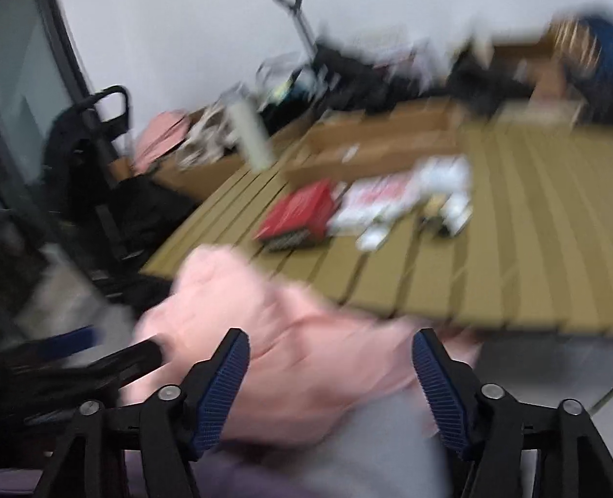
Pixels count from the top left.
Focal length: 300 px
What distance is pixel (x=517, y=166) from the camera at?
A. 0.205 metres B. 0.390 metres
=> B. 0.390 metres
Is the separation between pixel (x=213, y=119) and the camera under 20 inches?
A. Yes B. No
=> B. No
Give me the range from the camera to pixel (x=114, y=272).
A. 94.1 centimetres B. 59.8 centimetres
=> A. 94.1 centimetres
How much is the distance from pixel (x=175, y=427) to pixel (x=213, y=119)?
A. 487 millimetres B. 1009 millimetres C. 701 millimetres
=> B. 1009 millimetres
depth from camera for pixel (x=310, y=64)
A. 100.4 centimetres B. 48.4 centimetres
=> A. 100.4 centimetres
